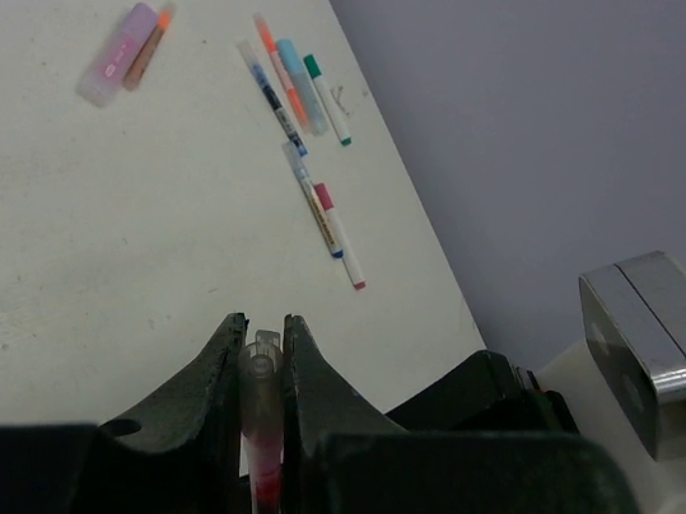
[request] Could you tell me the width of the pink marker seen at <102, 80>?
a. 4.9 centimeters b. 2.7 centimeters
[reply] b
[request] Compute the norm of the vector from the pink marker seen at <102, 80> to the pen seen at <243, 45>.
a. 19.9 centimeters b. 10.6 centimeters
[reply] a
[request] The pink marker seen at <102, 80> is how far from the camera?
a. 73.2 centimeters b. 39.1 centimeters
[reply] b
